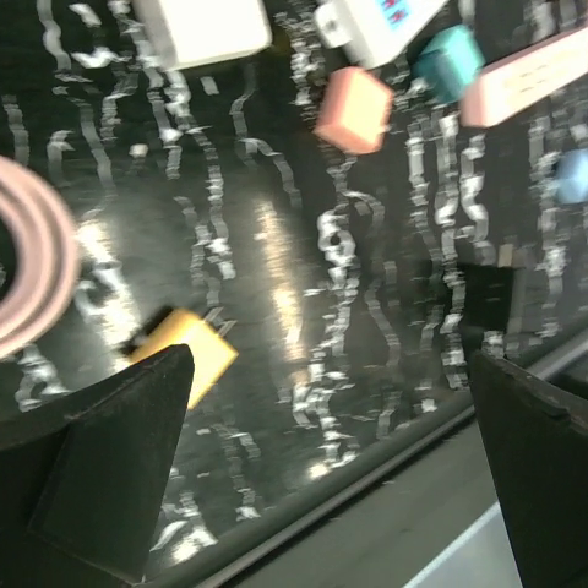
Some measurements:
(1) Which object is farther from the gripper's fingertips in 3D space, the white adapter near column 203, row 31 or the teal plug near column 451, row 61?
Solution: the teal plug
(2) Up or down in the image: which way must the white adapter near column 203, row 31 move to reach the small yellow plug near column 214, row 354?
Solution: down
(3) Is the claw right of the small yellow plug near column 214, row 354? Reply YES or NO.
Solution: YES
